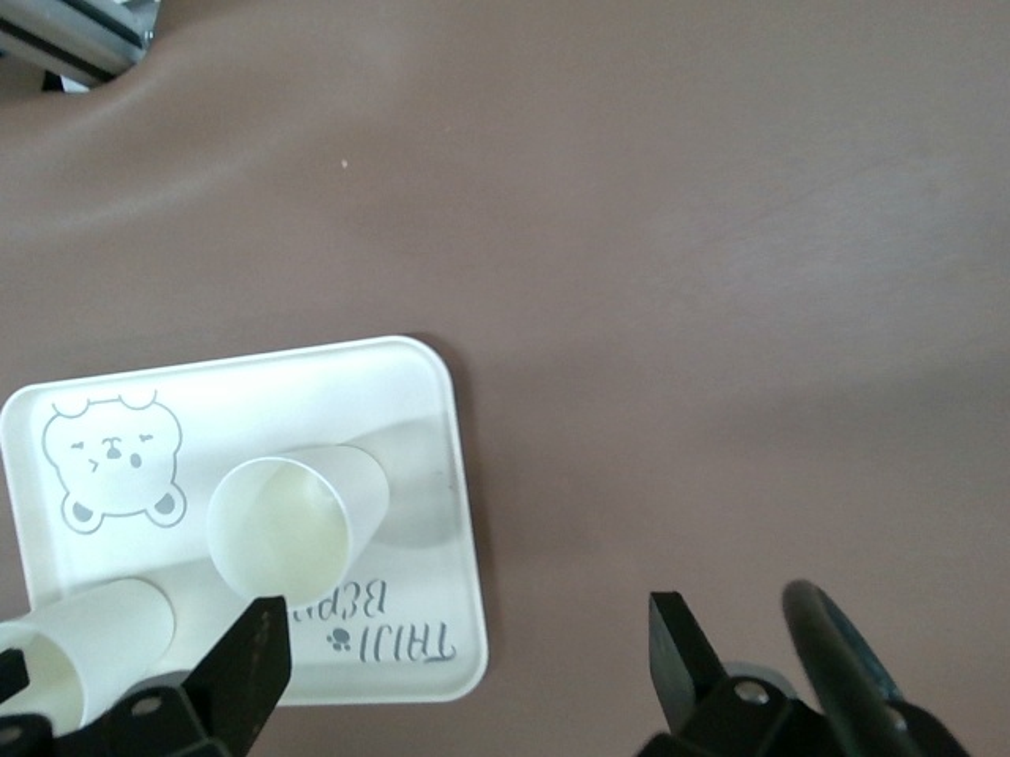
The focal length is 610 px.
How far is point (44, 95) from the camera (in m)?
0.383
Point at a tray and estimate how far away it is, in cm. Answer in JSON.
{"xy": [117, 458], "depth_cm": 39.8}
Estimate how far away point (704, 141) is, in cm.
32.9
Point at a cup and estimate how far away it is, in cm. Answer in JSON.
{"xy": [292, 516], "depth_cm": 36.0}
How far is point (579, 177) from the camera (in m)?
0.340
